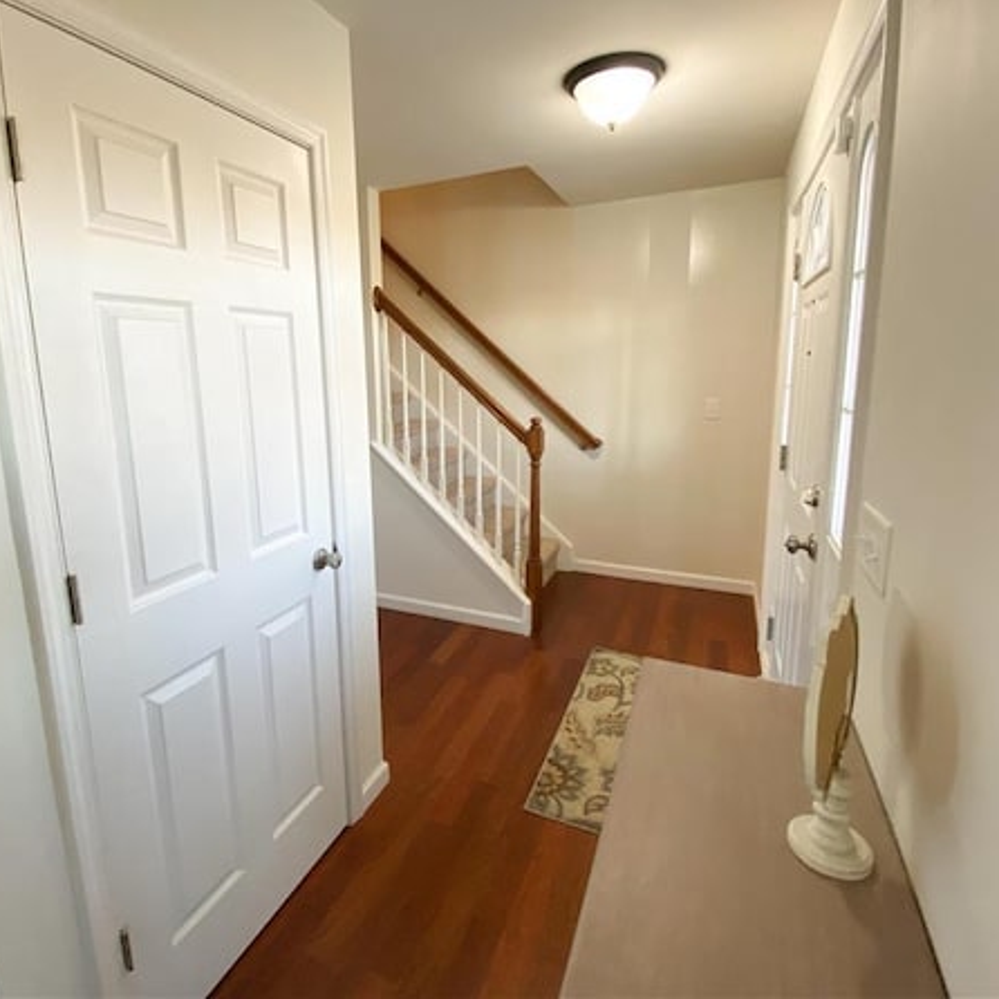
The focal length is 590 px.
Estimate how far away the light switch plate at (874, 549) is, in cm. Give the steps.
Edges: (866, 501), (879, 597)
True size ~ 16.4 cm
Apparent size = sqrt((879 - 866)**2 + (597 - 501)**2) = 97 px
Distance = focal length * true size / apparent size = 590 * 16.4 / 97 = 99.8 cm
